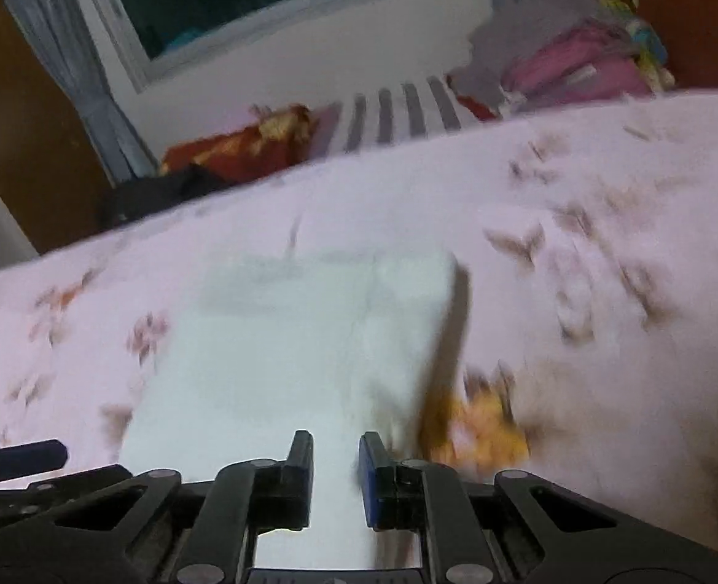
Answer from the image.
> How much is the distance from the surface at (408, 403) to the folded white cloth at (287, 351), in cm? Number only. If it isn't there, say "N/A".
9.1
> What's the camera depth reading for the surface at (475, 9), in cm? Number only.
161.6
> Please give distance of the surface at (313, 43) from the surface at (623, 477). In cm, please. Number only.
198.5
